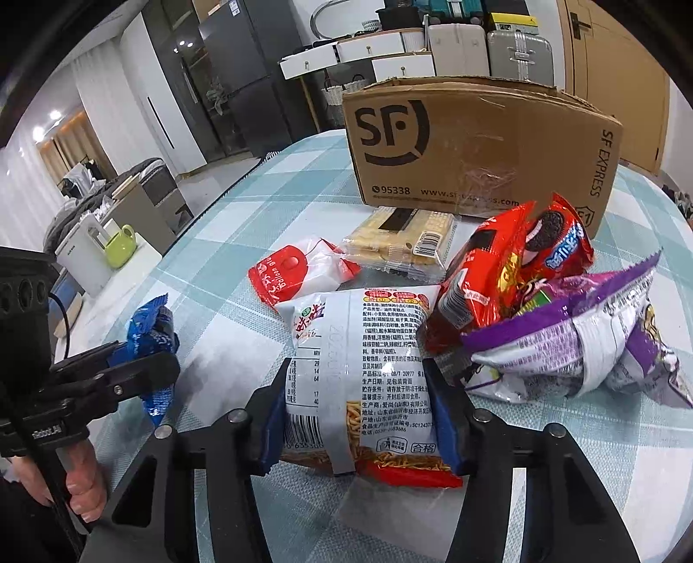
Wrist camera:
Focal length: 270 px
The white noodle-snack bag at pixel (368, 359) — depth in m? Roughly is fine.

0.09 m

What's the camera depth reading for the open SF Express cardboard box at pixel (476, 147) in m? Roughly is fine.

0.15 m

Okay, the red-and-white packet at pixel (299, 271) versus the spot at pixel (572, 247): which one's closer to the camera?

the spot at pixel (572, 247)

